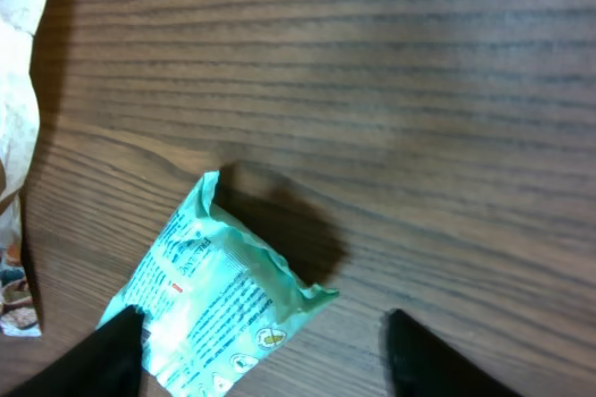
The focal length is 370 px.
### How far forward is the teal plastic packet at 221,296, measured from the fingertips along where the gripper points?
approx. 44 mm

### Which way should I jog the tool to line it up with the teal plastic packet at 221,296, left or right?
left

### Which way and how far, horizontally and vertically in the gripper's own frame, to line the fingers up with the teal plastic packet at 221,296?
21 mm to the left; 28 mm down

